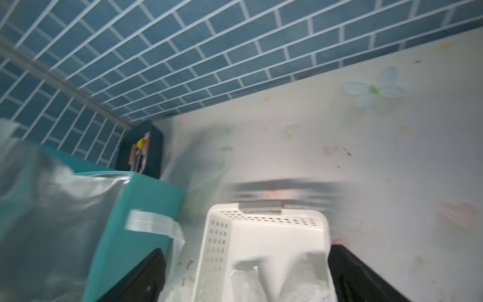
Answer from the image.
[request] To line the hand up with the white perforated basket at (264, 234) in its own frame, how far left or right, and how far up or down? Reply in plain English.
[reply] It's 4.0 centimeters right and 20.0 centimeters down.
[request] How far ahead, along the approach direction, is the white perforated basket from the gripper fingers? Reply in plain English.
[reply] 18.2 centimeters from the fingertips.
